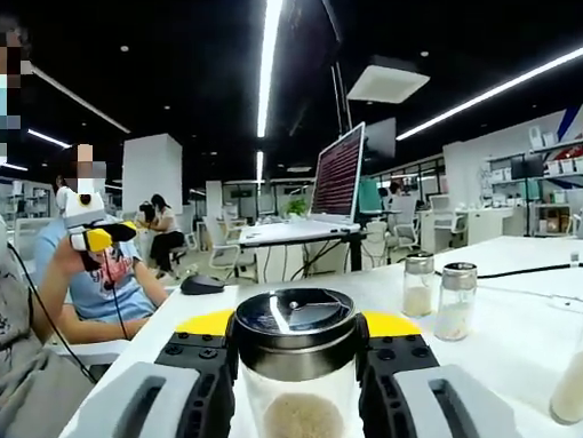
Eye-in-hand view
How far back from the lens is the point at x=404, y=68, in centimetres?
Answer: 230.8 centimetres
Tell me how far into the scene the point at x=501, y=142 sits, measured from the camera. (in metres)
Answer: 3.256 metres
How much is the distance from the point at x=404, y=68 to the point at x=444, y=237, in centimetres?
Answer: 249.1 centimetres
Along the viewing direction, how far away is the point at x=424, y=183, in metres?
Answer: 4.746 metres
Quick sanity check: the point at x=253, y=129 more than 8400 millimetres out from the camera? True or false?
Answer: False
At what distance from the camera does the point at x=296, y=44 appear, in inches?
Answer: 24.2 inches
